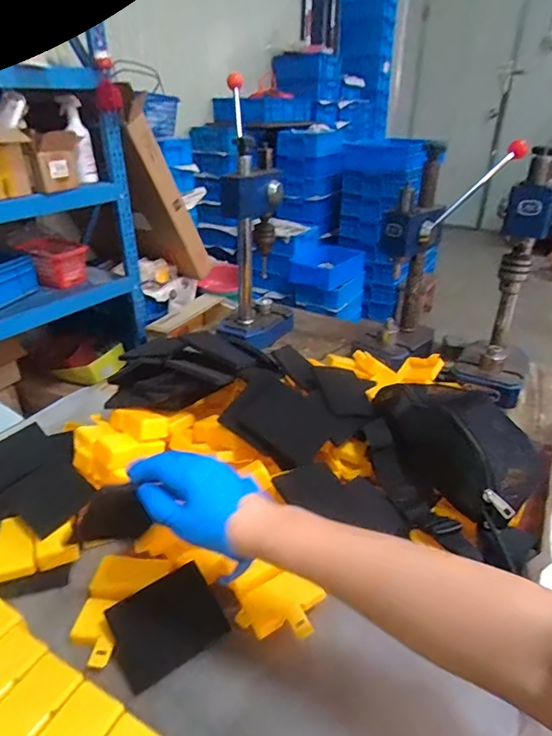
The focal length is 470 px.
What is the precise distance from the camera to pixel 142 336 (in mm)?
1690

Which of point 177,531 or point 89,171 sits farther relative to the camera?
point 89,171

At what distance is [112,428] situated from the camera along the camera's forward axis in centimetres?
62.5

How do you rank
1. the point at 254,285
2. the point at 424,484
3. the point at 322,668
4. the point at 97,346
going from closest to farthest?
the point at 322,668 < the point at 424,484 < the point at 97,346 < the point at 254,285

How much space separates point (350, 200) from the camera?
229.6 centimetres

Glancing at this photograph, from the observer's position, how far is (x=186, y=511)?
1.235ft

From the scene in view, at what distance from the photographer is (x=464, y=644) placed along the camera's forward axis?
1.008ft

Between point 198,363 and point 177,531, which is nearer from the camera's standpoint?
point 177,531

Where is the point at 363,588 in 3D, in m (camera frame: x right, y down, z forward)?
(0.063, 0.160, 0.339)

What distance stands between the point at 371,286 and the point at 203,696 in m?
2.179

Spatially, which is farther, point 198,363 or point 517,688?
point 198,363

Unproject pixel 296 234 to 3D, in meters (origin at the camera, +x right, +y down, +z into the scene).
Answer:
(0.093, -0.609, 2.142)

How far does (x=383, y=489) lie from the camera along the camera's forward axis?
0.598m

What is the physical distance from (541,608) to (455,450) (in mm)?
293

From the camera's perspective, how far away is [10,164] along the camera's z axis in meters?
1.147

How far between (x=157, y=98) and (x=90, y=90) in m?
0.529

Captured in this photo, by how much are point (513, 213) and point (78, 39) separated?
1189mm

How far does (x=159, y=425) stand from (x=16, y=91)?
102.2 centimetres

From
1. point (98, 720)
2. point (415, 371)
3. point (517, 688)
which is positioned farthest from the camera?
point (415, 371)

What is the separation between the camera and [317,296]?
2.175 m

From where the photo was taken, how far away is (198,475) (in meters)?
0.401

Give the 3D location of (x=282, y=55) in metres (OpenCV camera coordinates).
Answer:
(0.032, -1.650, 2.474)

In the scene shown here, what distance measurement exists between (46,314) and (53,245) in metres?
0.275
